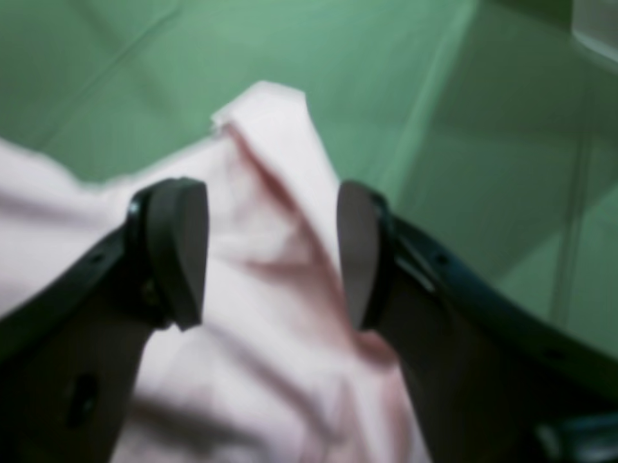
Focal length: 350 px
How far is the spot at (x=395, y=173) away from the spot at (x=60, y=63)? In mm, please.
296 millimetres
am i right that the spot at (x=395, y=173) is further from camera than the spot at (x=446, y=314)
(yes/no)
yes
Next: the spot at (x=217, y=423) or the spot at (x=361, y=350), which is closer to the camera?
the spot at (x=217, y=423)
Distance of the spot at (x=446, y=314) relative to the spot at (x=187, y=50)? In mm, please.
329 millimetres
